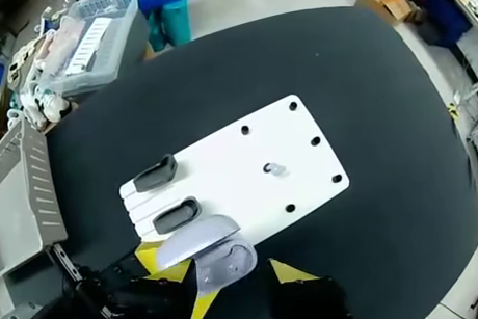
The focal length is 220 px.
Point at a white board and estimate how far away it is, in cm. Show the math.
Location: (220, 173)
Edge pixels: (206, 137), (261, 240)
Span in pixels = sqrt((261 - 206)^2 + (240 - 137)^2) = 117 px
True span: about 15.7 cm
Depth = focal length * true span / span in pixels = 220 * 15.7 / 117 = 29.5 cm
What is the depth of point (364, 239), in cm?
27.8
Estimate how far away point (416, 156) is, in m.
0.292
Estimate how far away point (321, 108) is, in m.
0.306
